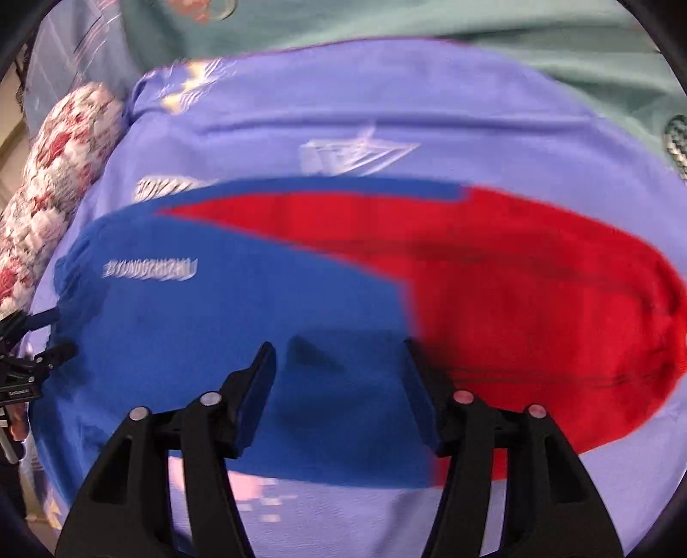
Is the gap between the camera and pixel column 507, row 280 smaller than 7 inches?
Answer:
yep
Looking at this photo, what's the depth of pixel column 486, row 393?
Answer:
4.2 inches
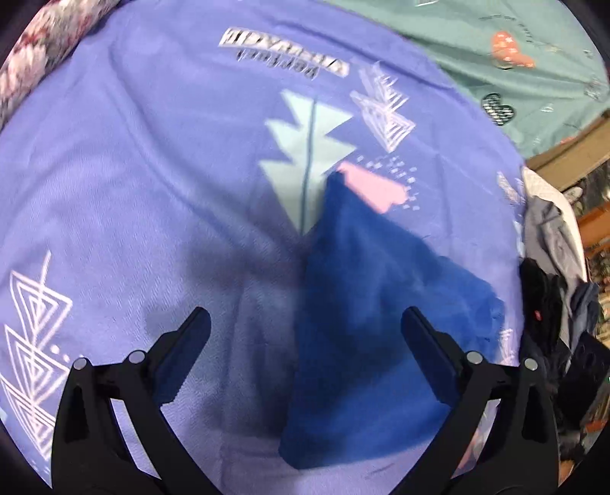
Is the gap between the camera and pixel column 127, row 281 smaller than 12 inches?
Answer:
yep
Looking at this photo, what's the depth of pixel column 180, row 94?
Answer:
6.6 inches
